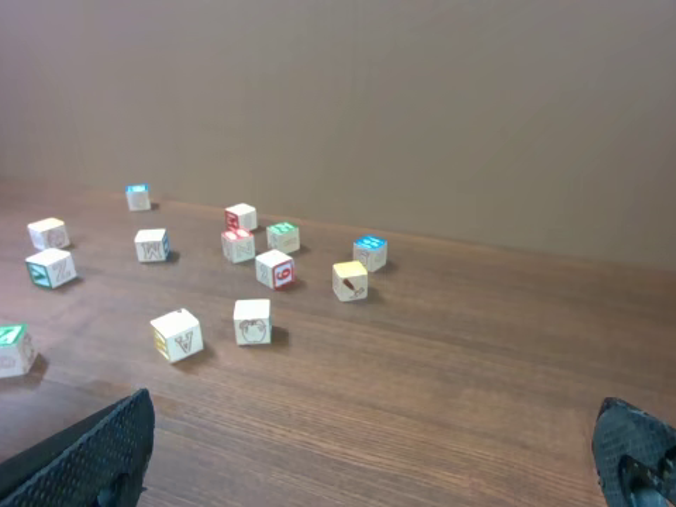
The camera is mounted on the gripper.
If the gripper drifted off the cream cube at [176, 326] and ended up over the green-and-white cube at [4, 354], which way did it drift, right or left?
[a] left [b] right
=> a
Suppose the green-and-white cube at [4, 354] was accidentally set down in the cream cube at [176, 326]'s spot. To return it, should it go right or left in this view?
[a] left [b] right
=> a
